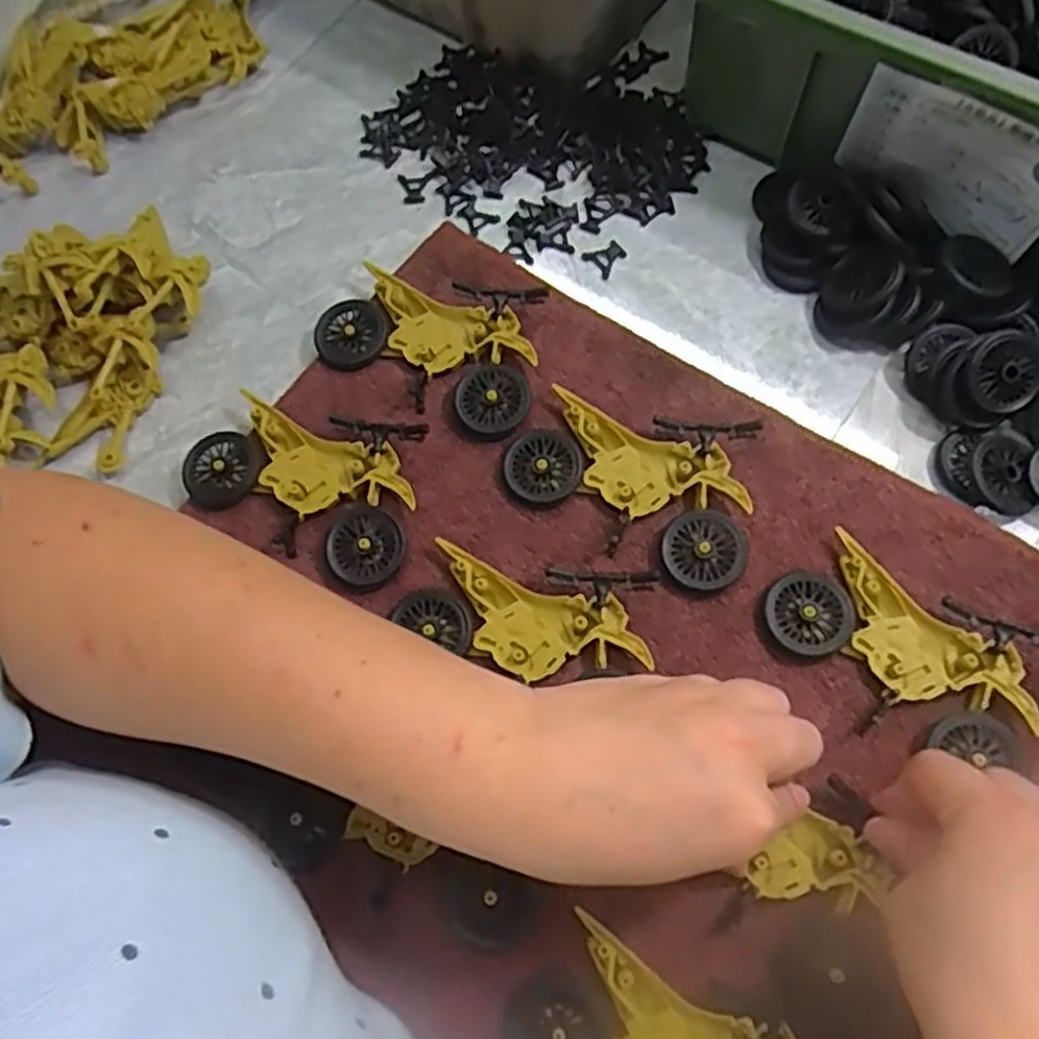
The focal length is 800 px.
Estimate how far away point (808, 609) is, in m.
0.348
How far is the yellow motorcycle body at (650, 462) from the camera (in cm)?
37.7
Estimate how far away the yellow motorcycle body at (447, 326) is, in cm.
41.0
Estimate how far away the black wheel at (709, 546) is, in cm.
36.3
